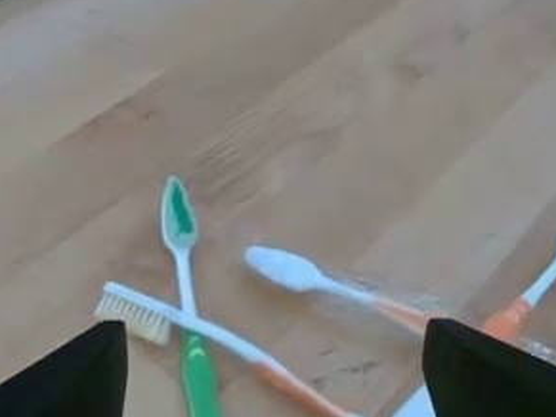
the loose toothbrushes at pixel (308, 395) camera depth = 23.2 cm
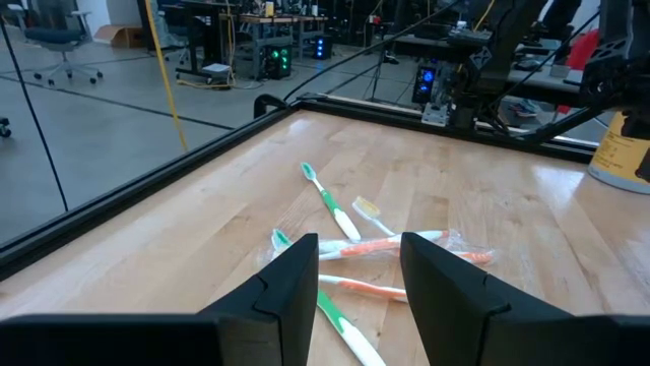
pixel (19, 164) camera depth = 214.9 cm
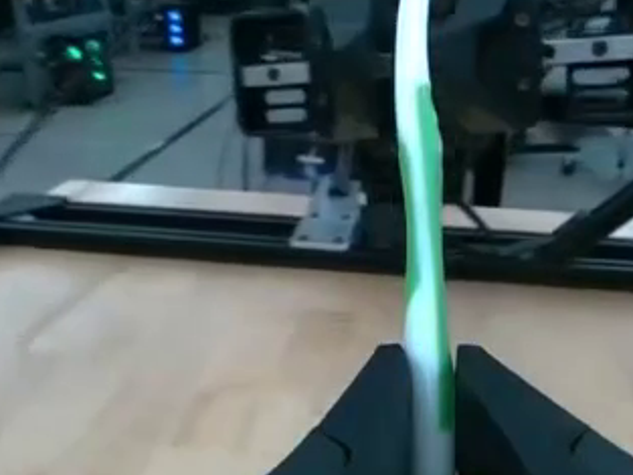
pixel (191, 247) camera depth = 58.8 cm
